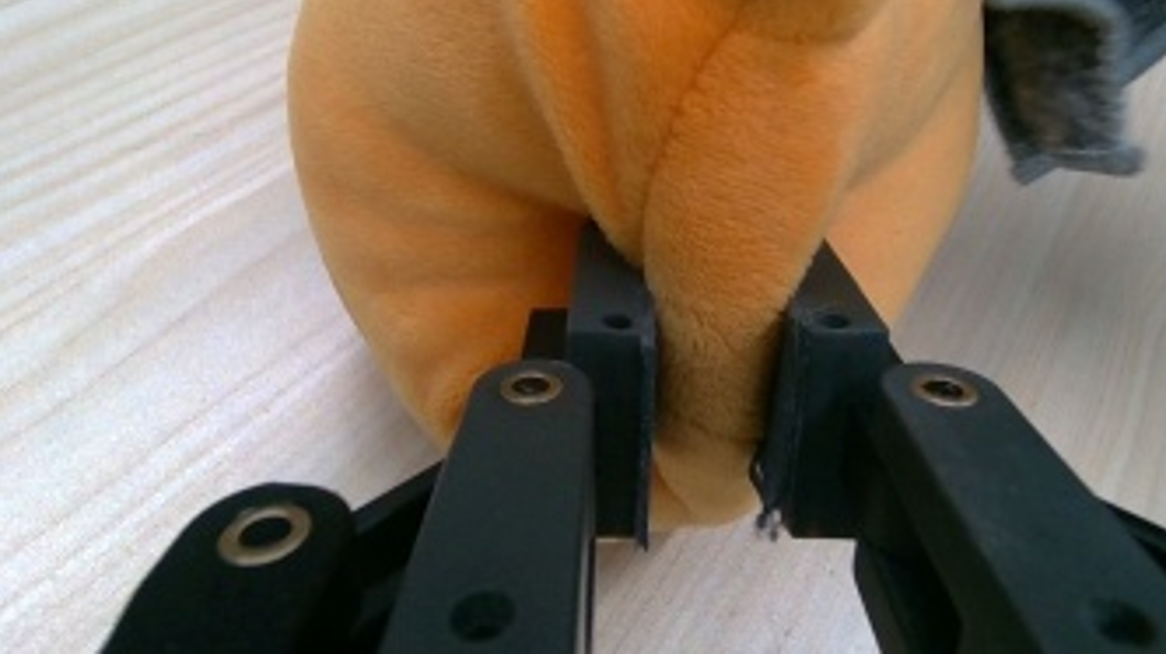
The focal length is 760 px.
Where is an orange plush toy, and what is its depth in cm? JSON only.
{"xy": [639, 78], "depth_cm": 7.1}
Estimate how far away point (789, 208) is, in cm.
7.5
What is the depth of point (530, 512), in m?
0.056
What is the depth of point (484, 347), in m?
0.102
